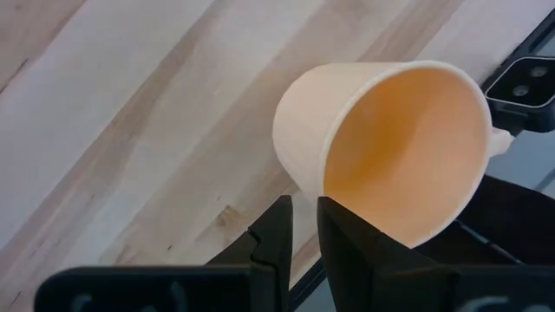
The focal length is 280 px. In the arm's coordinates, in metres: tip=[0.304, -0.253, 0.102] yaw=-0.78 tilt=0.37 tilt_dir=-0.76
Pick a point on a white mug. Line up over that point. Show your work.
White mug: at (388, 139)
Going straight down, the gripper lands at: (246, 144)
Offset right in the picture ≈ 0.074 m
Offset up in the picture ≈ 0.009 m
Picture right, in the arm's axes = (cos(yaw), sin(yaw)) = (cos(-0.78), sin(-0.78)) = (0.711, -0.703)
Picture up, in the arm's axes = (-sin(yaw), cos(yaw)) = (0.703, 0.711)
Move = offset right × picture right + offset up × picture up = 0.074 × (0.711, -0.703) + 0.009 × (0.703, 0.711) = (0.059, -0.046) m
Target = tip + move = (0.304, -0.253) + (0.059, -0.046) = (0.363, -0.299) m
Distance to move = √(0.059² + (-0.046)²) = 0.075 m
Already lined up (within 0.02 m)? 0.075 ≥ 0.02, so no
